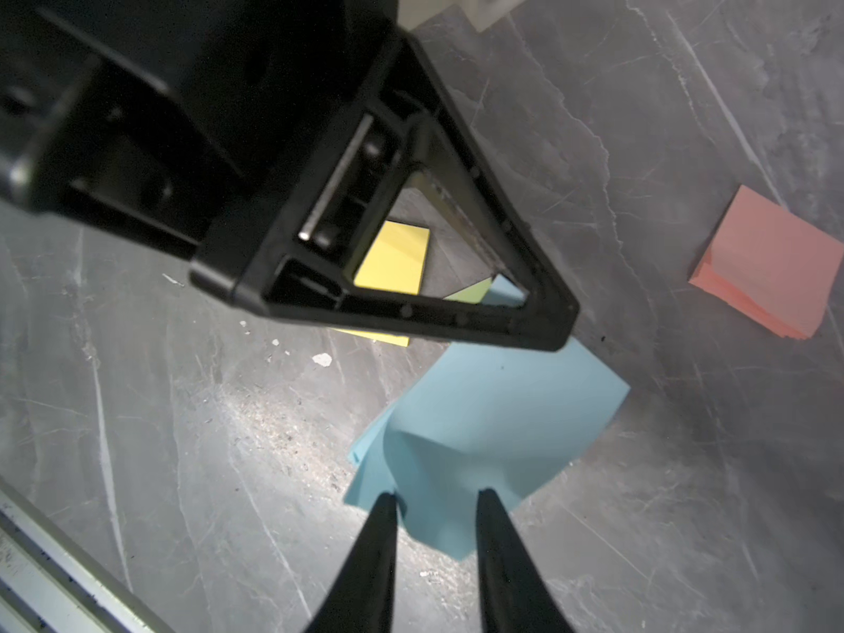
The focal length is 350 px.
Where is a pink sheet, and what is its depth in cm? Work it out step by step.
Location: (768, 265)
Edges: (746, 314), (801, 219)
Size in the image = sqrt((801 - 746)^2 + (314 - 219)^2) = 110 px
Physical size ≈ 7.5 cm
Depth = focal length * physical size / size in the image = 350 * 7.5 / 110 = 23.9 cm
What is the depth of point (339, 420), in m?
0.242
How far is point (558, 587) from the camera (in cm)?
22.3
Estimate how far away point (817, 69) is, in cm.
25.0
